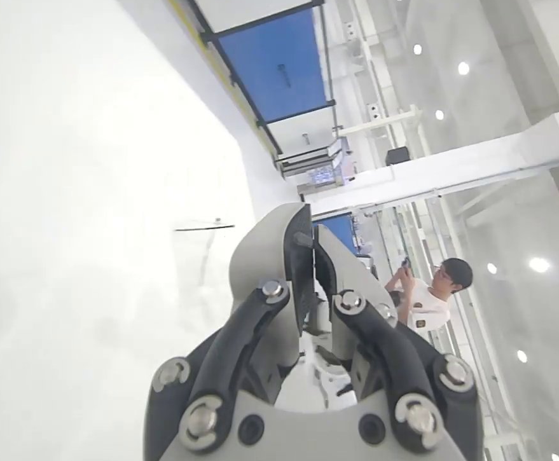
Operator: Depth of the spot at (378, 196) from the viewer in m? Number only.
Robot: 3.55
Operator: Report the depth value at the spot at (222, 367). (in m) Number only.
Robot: 0.07
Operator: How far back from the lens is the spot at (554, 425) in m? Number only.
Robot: 3.01
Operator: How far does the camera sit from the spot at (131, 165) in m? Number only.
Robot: 0.35
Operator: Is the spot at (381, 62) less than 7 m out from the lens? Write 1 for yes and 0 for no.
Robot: 1
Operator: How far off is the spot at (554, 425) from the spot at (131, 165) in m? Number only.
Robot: 4.95
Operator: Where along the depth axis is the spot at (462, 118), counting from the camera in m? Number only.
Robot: 3.52
